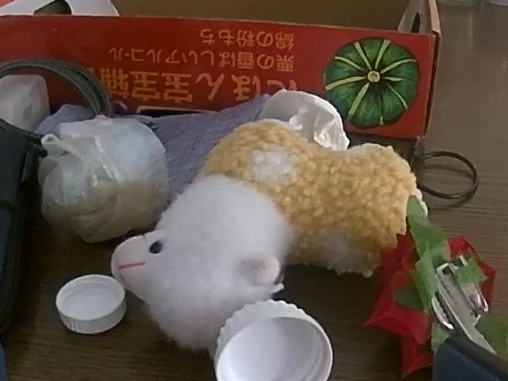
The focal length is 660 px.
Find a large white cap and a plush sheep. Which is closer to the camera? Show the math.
Large white cap: at (273, 361), depth ≈ 23.0 cm
Plush sheep: at (282, 218), depth ≈ 27.2 cm
Compare the depths: 23.0 < 27.2
Closer to the camera: large white cap
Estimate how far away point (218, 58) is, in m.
0.420
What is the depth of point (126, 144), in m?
0.313
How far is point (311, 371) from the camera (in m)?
0.232
